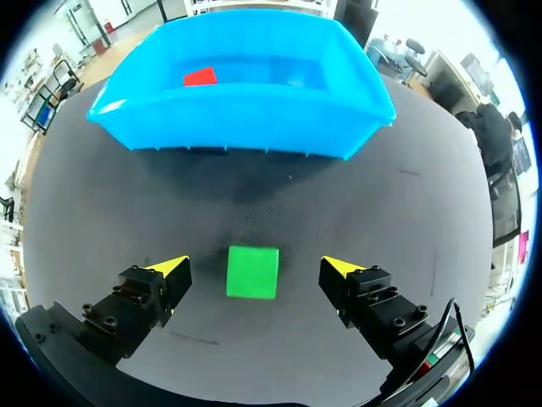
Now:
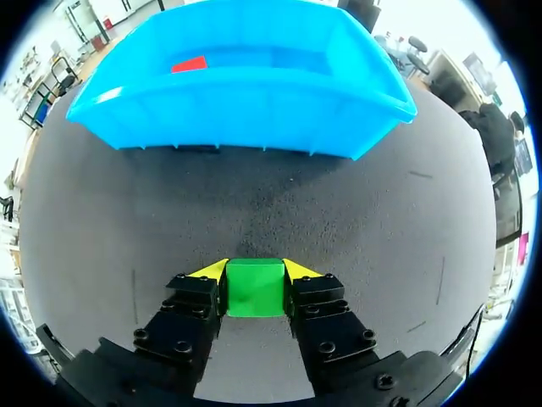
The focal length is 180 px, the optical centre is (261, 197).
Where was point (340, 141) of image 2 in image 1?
[331, 143]
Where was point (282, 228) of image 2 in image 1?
[282, 220]
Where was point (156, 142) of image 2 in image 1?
[170, 144]
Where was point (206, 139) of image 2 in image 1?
[215, 142]
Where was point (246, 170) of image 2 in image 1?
[249, 170]
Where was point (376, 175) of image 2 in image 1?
[366, 173]
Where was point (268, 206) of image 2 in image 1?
[270, 201]
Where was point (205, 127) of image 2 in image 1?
[214, 132]
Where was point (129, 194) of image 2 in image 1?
[142, 191]
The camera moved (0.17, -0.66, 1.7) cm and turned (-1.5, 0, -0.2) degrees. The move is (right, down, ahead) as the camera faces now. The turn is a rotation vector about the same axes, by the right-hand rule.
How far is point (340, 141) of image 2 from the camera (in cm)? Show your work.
In image 1: (331, 143)
Lens distortion: too large to triangulate
Depth ≈ 10.5 cm
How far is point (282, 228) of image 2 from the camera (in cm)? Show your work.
In image 1: (282, 220)
Lens distortion: small
Without the rotation = (282, 220) rotated by (1.5, 0, 0.2) degrees = (282, 215)
Shift in y = 215 − 228 = -13 px
Pixels from centre = 215 − 197 = 18 px
Depth = (focal length × move down − pixels from centre × move ahead) ÷ shift = (180 × (-0.66) − 18 × 1.7) ÷ (-13) = (-118.8 − 30.6) ÷ (-13) = -149.4 ÷ (-13) = 11.5 cm
